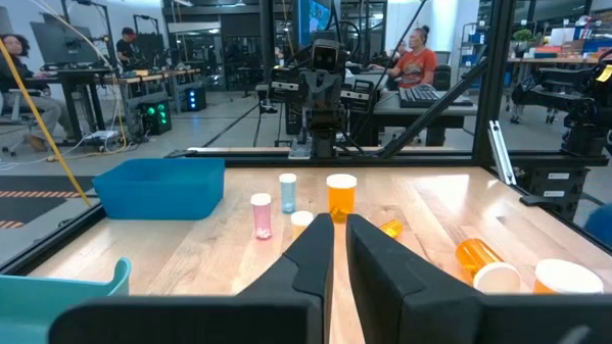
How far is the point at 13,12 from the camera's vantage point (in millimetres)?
4003

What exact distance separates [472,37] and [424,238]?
190.52 inches

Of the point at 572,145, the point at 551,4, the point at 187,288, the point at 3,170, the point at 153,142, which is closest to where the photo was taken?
the point at 187,288

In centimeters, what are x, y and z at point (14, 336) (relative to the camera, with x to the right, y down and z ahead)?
(-26.7, 15.1, 30.4)

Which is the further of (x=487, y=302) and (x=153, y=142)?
(x=153, y=142)

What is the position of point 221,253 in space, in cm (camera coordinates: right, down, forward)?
(-11.1, 10.7, 43.4)

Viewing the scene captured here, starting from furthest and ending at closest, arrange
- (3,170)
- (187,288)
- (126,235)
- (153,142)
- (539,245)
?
(153,142) > (3,170) > (126,235) > (539,245) > (187,288)

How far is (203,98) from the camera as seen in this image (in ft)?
17.89

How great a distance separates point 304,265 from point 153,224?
0.51 metres

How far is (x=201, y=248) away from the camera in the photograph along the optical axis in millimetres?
446

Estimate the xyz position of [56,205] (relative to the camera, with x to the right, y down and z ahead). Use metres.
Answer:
(-1.918, 0.260, 2.542)

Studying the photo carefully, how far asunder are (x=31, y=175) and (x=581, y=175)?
13.532 feet

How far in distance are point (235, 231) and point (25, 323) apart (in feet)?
0.81

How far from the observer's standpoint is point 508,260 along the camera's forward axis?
402 millimetres

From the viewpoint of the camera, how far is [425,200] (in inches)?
22.76

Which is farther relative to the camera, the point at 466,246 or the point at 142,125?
the point at 142,125

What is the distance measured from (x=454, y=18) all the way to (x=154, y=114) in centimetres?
431.0

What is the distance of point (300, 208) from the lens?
0.56m

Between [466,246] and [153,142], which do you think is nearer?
[466,246]

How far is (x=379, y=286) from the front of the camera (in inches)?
2.79

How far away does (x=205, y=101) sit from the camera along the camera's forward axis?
18.215 ft

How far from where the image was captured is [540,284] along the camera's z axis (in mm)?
277

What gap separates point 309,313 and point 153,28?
588.0cm
